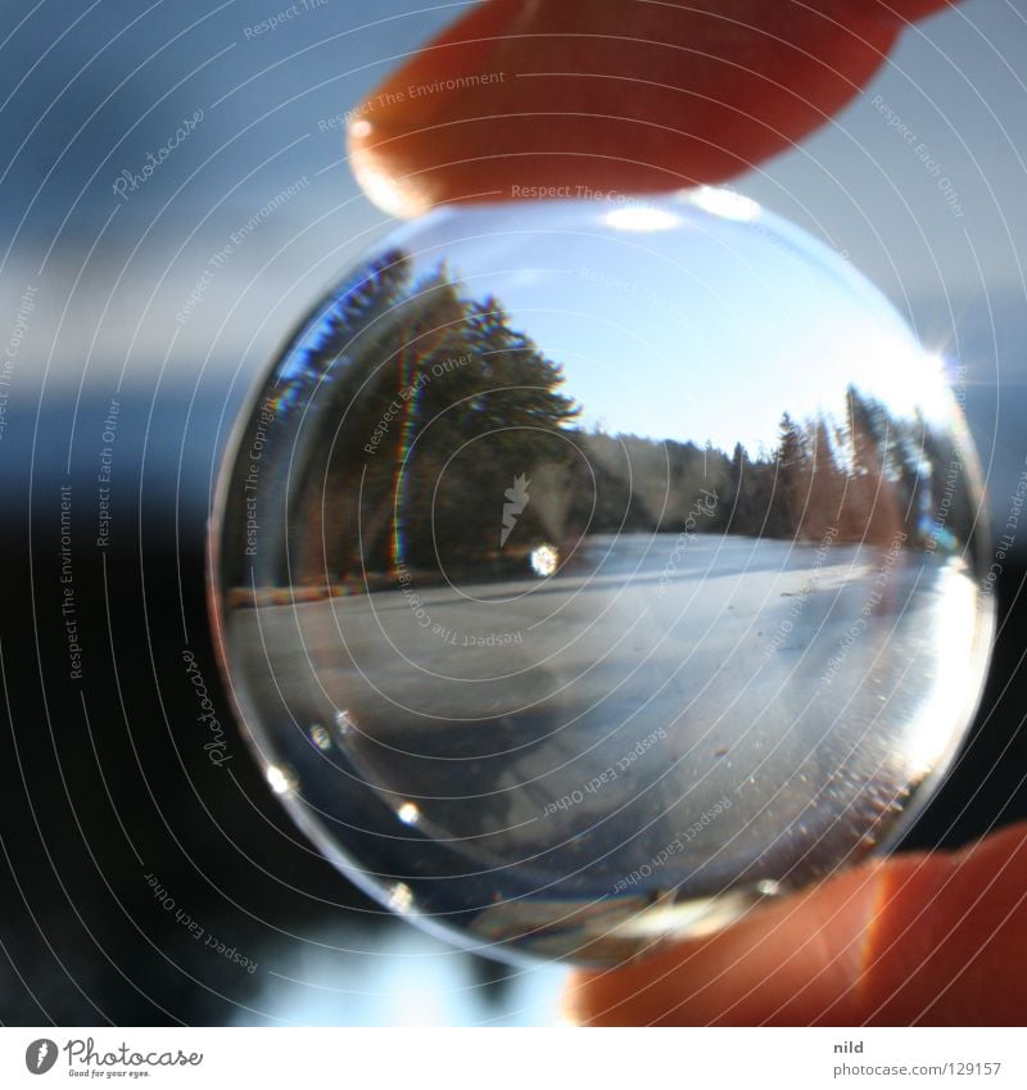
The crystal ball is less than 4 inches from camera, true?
yep
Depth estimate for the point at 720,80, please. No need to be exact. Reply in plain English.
The camera sees the point at 720,80 at a depth of 2 inches.
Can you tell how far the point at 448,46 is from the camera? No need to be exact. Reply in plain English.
The z-distance from the camera to the point at 448,46 is 2 inches.
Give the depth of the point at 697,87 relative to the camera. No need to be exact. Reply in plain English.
The distance between the camera and the point at 697,87 comes out to 2 inches.
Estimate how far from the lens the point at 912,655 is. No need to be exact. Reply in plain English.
The point at 912,655 is at a depth of 2 inches.
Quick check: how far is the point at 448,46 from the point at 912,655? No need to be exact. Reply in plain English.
The vector from the point at 448,46 to the point at 912,655 has a length of 2 inches.
